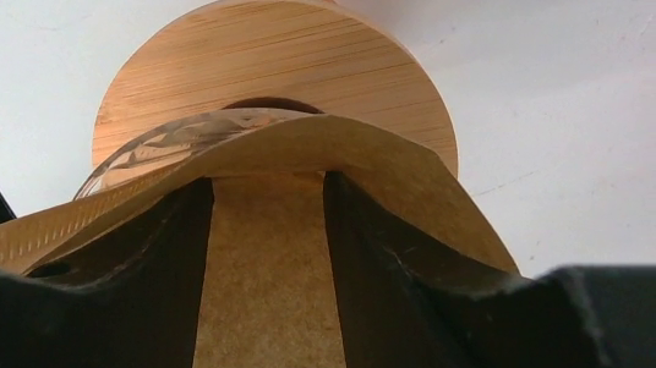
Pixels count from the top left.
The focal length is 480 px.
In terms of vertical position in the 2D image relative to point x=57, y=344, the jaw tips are further up.
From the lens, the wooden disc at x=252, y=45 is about 13.6 centimeters away.
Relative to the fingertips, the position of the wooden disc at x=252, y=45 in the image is higher.
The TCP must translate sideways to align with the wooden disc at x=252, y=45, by 0.4 centimeters left.
